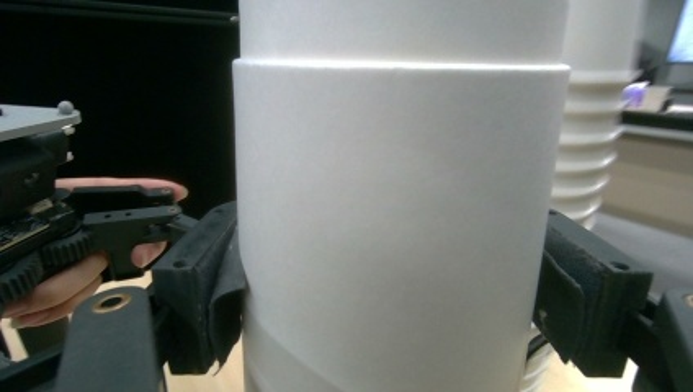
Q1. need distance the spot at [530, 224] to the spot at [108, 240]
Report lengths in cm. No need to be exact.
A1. 21

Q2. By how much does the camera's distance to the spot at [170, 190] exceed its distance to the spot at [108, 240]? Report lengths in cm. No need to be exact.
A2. 3

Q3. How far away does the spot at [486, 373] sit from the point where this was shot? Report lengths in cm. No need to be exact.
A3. 7

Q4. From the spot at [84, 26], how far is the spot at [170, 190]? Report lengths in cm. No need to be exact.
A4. 97

